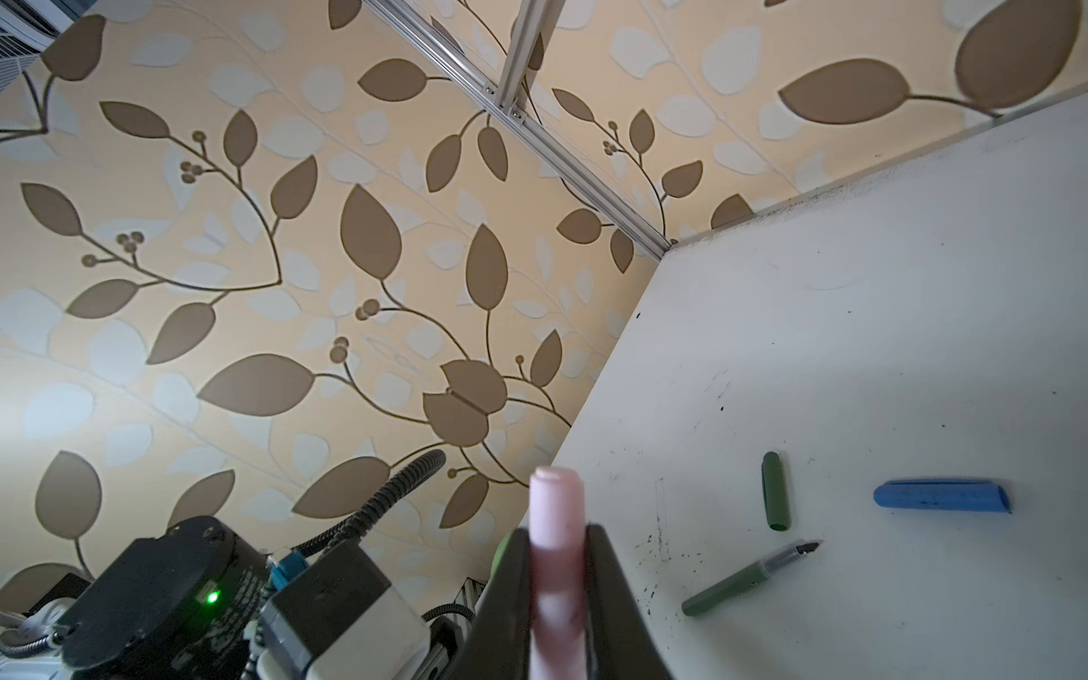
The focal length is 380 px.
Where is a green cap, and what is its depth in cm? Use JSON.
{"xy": [776, 504], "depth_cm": 29.7}
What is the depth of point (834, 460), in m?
0.289
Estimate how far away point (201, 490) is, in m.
0.588
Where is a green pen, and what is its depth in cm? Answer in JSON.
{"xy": [761, 570], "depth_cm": 28.0}
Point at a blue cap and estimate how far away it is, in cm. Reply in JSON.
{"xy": [927, 494], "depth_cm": 22.4}
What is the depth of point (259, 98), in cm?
62.2
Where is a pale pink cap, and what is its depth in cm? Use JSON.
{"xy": [557, 492], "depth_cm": 8.9}
